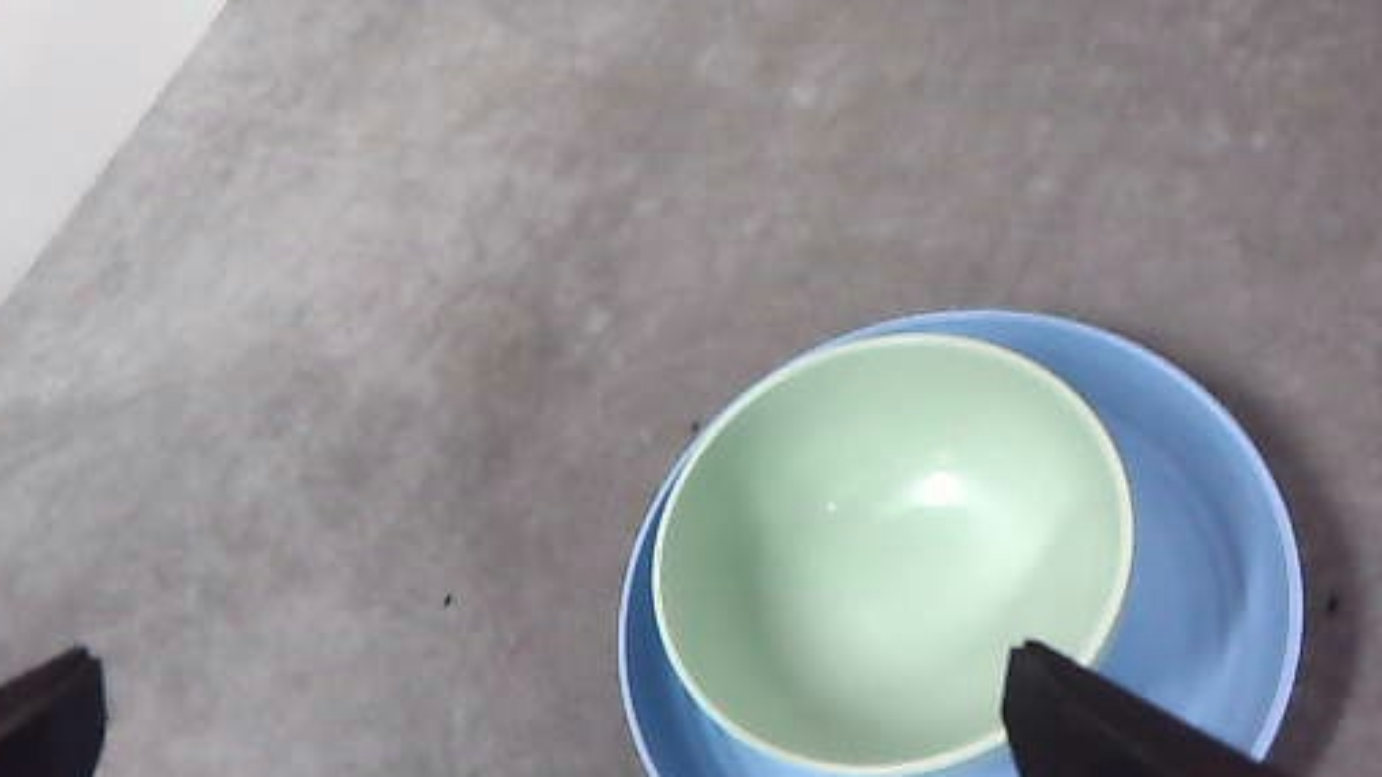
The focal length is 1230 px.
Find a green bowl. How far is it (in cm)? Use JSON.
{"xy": [903, 508], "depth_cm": 40.9}
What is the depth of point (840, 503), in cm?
41.4
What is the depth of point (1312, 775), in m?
0.318
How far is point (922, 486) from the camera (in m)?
0.408
